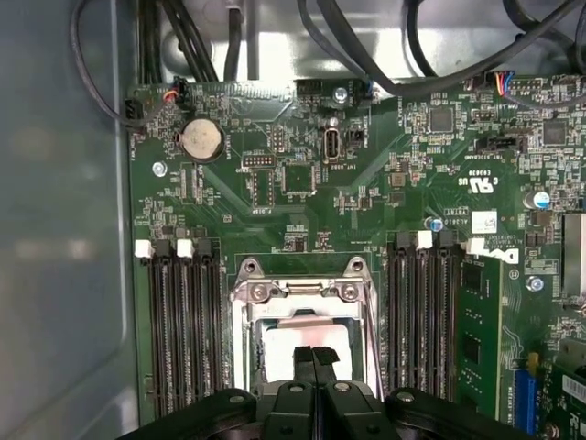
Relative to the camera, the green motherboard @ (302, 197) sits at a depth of 18.9 centimeters.
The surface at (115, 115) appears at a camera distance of 16.3 centimeters.
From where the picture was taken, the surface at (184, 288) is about 19.1 centimeters away.
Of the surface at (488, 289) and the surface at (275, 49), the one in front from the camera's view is the surface at (488, 289).
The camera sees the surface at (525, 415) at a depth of 18.5 centimeters.
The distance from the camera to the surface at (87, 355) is 15.4 centimeters.
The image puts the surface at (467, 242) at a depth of 17.3 centimeters.
